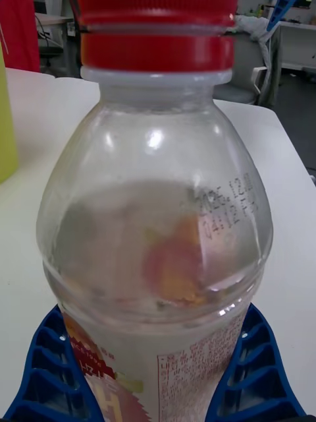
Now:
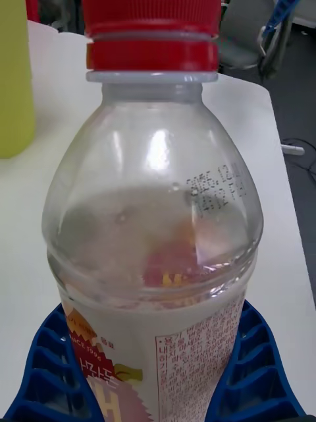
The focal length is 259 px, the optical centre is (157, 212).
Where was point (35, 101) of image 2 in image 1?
[21, 135]
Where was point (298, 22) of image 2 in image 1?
[286, 66]
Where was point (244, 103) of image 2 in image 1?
[250, 123]
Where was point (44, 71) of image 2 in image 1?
[34, 108]
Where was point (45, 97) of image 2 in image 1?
[31, 130]
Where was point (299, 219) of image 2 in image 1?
out of view
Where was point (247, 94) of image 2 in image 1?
[252, 115]
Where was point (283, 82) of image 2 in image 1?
[281, 117]
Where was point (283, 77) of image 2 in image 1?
[280, 112]
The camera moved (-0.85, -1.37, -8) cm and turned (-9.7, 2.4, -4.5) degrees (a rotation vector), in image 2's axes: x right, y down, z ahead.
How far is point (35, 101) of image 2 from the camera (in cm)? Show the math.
Match in image 1: (21, 135)
Lens distortion: small
Corrected for the turn = (21, 135) rotated by (9.7, -2.4, 4.5) degrees = (5, 69)
Parallax in y = 69 - 101 = -32 px
Pixels from centre = 69 - 212 = -143 px
Depth = (focal length * move down - pixels from centre * move ahead) / parallax = (259 * (-1.37) - (-143) * (-8)) / (-32) = (-354.83 - 1144) / (-32) = -1498.83 / (-32) = 46.8 cm
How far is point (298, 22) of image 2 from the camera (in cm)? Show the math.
Match in image 1: (286, 66)
Lens distortion: small
Corrected for the turn = (286, 66) rotated by (9.7, -2.4, 4.5) degrees = (301, 18)
Parallax in y = 18 - 22 = -4 px, too small to triangulate
Depth by eye: about 395.0 cm
